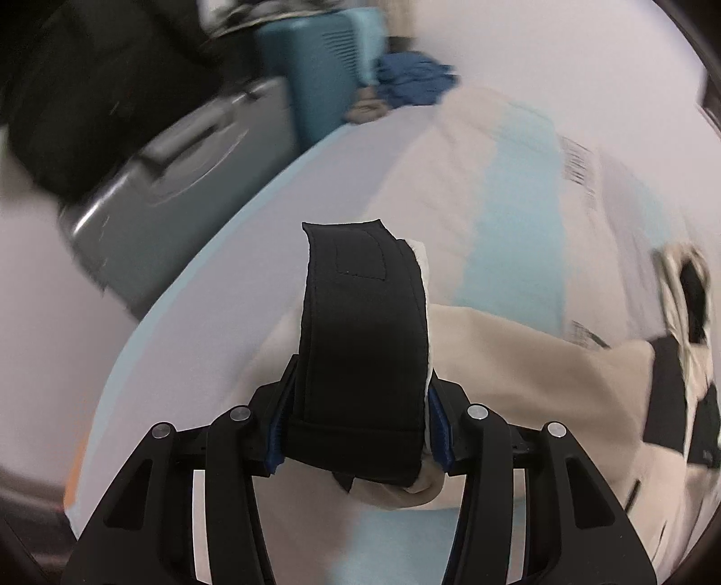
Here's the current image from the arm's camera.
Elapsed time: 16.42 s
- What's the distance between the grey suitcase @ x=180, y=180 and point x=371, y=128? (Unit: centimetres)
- Approx. 38.6 cm
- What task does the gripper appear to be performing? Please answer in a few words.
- Handling or folding a garment.
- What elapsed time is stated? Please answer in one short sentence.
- The stated elapsed time is 16.42 s.
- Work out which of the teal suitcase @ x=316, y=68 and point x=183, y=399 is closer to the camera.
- Point x=183, y=399
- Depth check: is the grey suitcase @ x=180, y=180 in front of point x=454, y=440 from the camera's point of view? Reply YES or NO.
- NO
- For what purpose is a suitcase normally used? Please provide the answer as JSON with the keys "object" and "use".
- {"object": "suitcase", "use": "carrying clothes and personal belongings while travelling"}
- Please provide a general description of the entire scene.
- A black two-fingered gripper holds a piece of black and cream fabric above a surface covered with a striped cloth in pale blue, white and grey. More cream and black fabric lies to the right, while a grey case, a teal case-like object and a small blue bundle of cloth are visible toward the upper left. The background includes a pale wall.
